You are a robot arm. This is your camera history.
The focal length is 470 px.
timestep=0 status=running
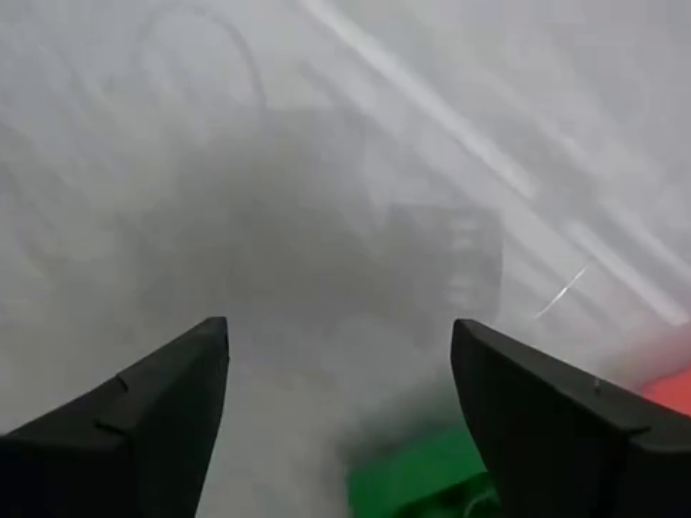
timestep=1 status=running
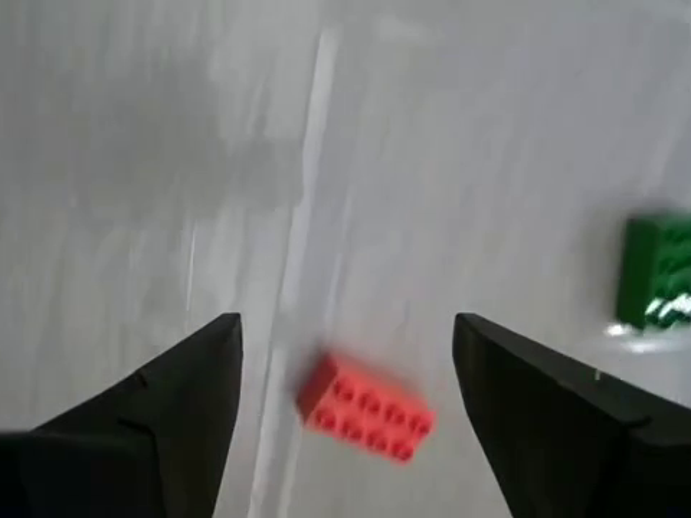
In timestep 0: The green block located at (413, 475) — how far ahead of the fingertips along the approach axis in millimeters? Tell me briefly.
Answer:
Roughly 6 millimeters ahead of the tips.
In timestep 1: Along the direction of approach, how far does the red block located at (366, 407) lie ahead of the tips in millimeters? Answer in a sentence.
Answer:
That'd be 90 millimeters.
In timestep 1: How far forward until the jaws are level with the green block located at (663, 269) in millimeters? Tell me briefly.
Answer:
Around 130 millimeters to go.
